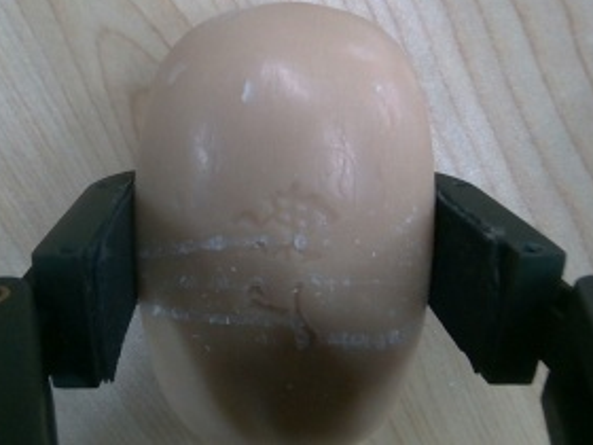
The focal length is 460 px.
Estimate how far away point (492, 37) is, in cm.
10.2
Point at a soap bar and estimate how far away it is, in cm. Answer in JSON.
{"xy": [284, 164], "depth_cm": 7.4}
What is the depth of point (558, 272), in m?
0.069
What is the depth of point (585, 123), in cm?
10.5
